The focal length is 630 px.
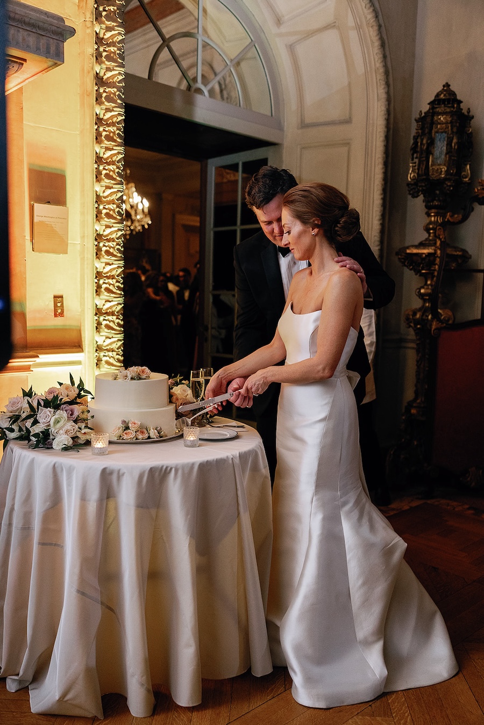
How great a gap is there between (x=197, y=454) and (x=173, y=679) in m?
0.71

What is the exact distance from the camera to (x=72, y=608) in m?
1.87

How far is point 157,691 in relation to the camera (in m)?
2.11

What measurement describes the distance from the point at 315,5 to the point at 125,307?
3297 mm

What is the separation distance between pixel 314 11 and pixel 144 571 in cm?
442

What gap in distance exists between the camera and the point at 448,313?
4.47 m

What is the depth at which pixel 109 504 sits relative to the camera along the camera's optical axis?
75.1 inches

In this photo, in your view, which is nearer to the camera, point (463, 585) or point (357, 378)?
point (357, 378)

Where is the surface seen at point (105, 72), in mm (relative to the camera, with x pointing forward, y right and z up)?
(3158, -687, 1455)

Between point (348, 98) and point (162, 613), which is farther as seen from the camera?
point (348, 98)

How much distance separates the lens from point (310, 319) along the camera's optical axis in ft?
7.44

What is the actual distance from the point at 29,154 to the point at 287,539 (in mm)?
2129

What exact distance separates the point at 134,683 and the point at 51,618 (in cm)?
33

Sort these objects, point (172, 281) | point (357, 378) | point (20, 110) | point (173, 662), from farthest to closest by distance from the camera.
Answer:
point (172, 281), point (20, 110), point (357, 378), point (173, 662)

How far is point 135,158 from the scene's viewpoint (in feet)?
26.5

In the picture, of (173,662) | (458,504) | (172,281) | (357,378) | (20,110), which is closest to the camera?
(173,662)

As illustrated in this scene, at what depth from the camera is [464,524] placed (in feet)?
13.1

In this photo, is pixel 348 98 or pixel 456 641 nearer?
pixel 456 641

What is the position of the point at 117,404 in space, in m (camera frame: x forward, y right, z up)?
(2.20, -0.43, -0.15)

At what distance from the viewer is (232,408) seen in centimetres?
539

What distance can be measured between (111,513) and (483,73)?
4.36m

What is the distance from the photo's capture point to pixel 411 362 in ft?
17.2

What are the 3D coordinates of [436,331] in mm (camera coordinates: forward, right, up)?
(4418, 1364, 221)
